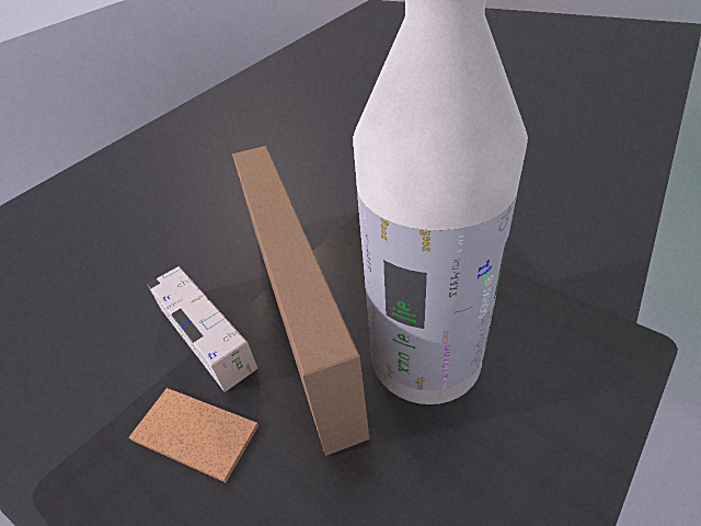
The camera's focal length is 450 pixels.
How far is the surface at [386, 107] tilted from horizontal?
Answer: about 64°
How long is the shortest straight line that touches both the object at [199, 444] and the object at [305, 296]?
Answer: about 3.1 centimetres
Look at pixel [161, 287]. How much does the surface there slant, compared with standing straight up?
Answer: about 90°
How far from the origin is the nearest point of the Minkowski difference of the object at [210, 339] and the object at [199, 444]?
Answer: about 1.1 centimetres
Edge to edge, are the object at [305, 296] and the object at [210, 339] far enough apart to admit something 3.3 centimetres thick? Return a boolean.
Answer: false
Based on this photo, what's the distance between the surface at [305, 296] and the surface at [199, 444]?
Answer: about 10.8 centimetres
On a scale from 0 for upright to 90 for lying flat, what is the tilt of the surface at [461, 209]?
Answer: about 0°
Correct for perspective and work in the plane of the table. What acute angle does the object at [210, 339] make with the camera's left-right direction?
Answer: about 49°
